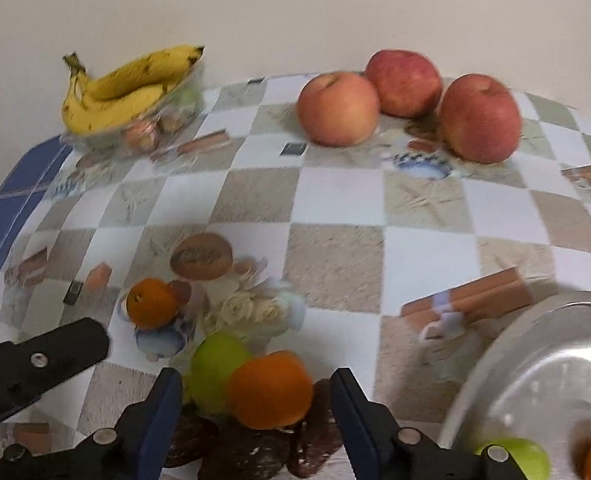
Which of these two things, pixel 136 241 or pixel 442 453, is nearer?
pixel 442 453

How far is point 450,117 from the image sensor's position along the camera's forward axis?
0.239 meters

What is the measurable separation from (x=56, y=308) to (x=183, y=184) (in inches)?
6.88

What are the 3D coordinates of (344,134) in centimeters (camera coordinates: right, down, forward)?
(4.3, -9.1, 26.3)

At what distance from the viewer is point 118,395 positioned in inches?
7.19

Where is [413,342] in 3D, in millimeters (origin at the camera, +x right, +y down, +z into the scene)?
(73, 59, 177)

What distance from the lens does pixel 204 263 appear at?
0.769 ft

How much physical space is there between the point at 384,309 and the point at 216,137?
0.256 metres

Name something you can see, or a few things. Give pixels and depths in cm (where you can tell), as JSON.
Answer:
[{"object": "shiny metal bowl", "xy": [567, 330]}, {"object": "lone small orange", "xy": [151, 304], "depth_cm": 19.2}, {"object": "desk", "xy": [338, 258], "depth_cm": 21.5}, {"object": "clear plastic box", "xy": [144, 132]}, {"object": "green fruit", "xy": [525, 458]}, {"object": "larger orange", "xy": [270, 396], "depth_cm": 12.1}]

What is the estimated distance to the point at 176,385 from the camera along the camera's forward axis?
9.9cm

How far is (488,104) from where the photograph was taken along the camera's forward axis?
21.2cm

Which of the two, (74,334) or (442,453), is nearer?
(442,453)

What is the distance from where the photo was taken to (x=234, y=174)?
0.930 ft

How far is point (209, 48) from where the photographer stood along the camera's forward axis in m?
0.369

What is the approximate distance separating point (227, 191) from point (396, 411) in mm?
214

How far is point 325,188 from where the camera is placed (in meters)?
0.251

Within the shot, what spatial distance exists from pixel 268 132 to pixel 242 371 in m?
0.257

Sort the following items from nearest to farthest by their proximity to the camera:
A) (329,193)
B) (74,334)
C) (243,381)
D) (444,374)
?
1. (74,334)
2. (243,381)
3. (444,374)
4. (329,193)
